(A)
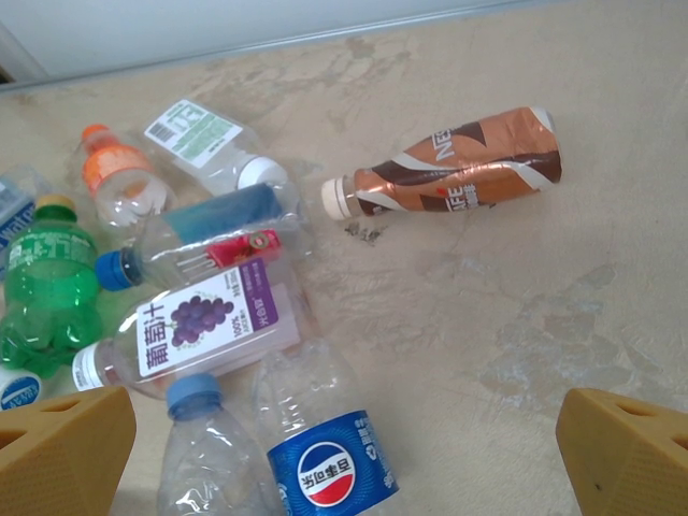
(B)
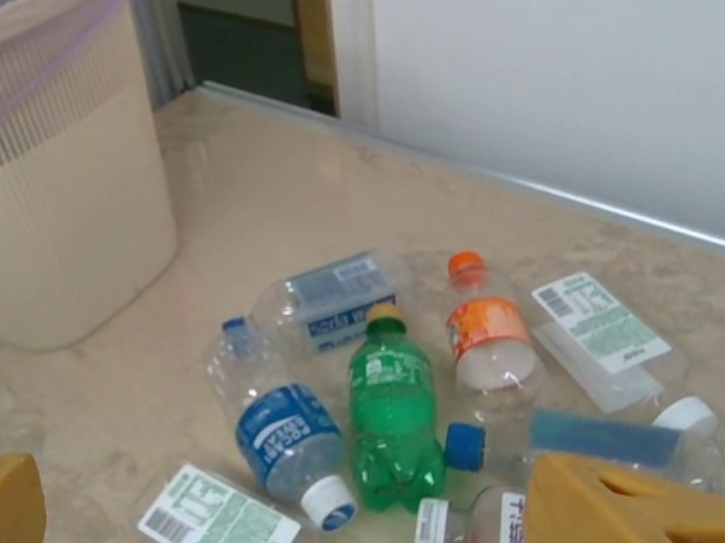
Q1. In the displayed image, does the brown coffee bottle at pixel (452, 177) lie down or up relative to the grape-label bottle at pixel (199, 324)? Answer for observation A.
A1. up

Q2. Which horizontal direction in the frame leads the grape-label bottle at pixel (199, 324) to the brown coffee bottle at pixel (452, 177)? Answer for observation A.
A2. right

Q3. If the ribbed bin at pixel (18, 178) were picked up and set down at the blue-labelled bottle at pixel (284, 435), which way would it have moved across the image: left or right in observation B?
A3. right

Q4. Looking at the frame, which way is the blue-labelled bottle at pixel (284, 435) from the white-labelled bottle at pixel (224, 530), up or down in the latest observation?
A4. up

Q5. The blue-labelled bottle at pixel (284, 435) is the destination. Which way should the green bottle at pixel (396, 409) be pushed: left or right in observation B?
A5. left

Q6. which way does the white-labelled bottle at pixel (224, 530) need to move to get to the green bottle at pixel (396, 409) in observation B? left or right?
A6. right

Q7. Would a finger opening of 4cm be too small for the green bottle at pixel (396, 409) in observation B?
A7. yes

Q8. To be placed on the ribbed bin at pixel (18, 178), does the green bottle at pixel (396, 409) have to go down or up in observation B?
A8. up

